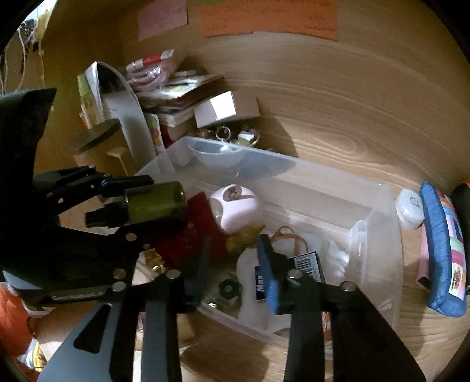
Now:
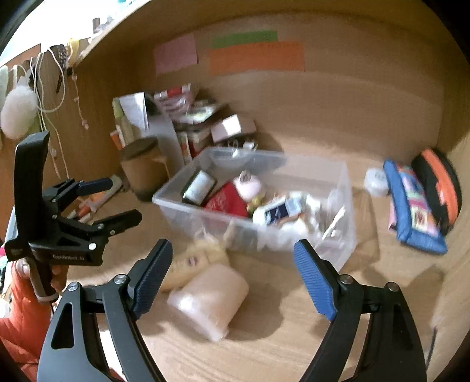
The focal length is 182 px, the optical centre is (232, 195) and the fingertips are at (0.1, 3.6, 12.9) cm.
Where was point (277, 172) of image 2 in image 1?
[283, 179]
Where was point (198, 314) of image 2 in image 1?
out of view
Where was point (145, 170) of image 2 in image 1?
[98, 168]
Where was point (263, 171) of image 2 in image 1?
[263, 174]
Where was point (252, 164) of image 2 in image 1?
[248, 164]
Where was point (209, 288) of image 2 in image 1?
out of view
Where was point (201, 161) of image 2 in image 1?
[177, 153]
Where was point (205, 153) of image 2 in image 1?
[182, 144]
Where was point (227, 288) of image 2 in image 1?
out of view
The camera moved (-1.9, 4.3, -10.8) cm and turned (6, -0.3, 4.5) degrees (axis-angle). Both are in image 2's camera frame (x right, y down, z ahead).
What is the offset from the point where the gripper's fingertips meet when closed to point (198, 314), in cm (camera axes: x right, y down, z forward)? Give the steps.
Same point in image 1: out of view, so can't triangulate
Depth by eye ~ 12.5 cm
Right of the camera ~ -2.8 cm
Down from the camera ~ 9.9 cm
From the fingertips = (right, down, depth) - fingertips = (-2.8, 9.9, 12.5) - (0.1, 3.6, 12.9) = (-2.9, 6.3, -0.4) cm
If I closed now, would that point be between the fingertips? no
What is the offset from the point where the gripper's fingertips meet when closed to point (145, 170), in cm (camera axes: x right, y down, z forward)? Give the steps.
Same point in image 1: (98, 168)
Lens distortion: too large to triangulate
Depth by eye ~ 30.7 cm
Right of the camera ~ -16.0 cm
Down from the camera ~ -4.6 cm
From the fingertips = (right, down, depth) - fingertips = (-16.0, -4.6, 30.7) - (0.1, 3.6, 12.9) = (-16.1, -8.2, 17.8) cm
If I closed now, would that point be between the fingertips? no
